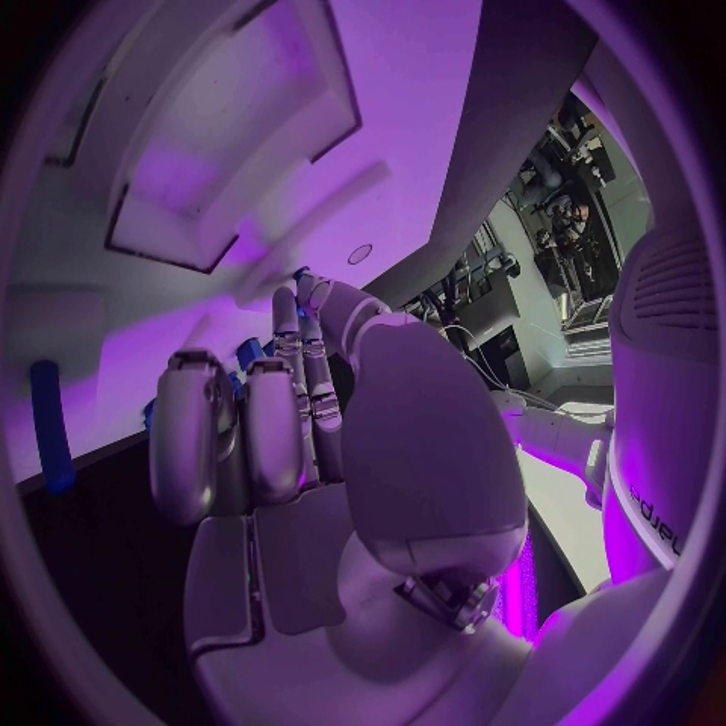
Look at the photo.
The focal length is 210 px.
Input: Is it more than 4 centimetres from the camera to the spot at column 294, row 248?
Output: Yes.
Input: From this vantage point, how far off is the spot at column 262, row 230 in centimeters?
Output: 8.4 centimetres.
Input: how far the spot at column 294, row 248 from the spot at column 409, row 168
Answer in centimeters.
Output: 7.7 centimetres.
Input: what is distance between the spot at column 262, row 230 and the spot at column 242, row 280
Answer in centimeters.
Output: 3.3 centimetres.
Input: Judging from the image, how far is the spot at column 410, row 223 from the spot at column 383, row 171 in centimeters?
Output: 8.5 centimetres.
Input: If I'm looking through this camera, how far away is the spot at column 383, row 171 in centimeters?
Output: 8.7 centimetres.
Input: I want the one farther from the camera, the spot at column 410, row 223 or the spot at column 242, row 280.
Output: The spot at column 410, row 223.
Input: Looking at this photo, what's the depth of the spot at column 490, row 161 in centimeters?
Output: 12.2 centimetres.
